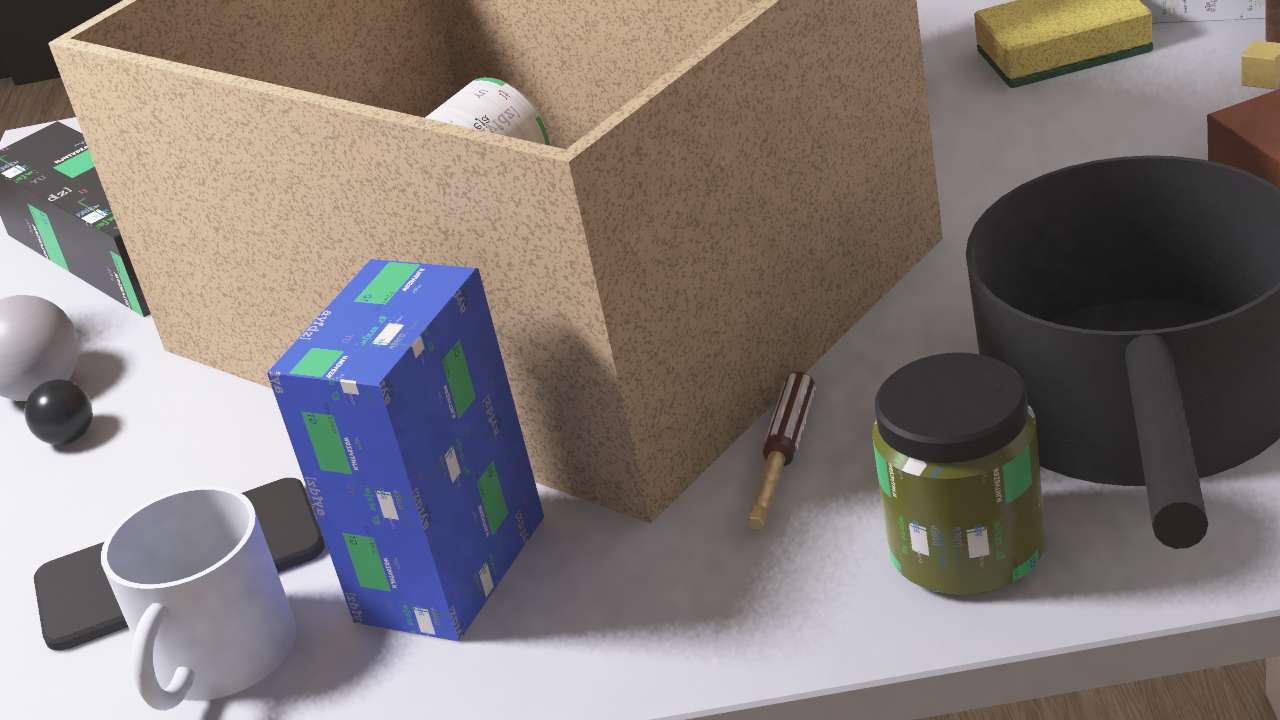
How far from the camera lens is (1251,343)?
97.5 cm

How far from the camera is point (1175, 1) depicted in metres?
1.405

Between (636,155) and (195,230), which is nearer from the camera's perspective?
(636,155)

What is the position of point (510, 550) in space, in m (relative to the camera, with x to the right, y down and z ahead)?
(-0.068, 0.099, 1.049)

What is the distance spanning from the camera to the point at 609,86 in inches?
52.58

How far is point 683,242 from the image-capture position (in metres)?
1.024

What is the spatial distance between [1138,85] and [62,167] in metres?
0.739

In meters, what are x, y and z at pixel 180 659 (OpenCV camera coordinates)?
(-0.227, 0.148, 0.994)

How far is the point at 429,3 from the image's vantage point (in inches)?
54.94

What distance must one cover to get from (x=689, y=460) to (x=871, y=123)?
22.5 centimetres

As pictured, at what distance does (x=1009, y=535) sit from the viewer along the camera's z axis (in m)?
0.949

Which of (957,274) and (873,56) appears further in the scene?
(957,274)

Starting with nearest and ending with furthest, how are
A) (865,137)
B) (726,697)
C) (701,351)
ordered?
(726,697) < (701,351) < (865,137)

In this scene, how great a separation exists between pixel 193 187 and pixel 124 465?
0.567 feet

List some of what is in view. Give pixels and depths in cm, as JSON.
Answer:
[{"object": "sponge", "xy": [1060, 36], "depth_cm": 136.4}, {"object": "ball", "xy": [58, 412], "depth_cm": 119.9}]

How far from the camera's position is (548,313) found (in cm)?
101.3

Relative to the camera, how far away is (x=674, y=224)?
1.015 meters

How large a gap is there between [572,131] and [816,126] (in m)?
0.323
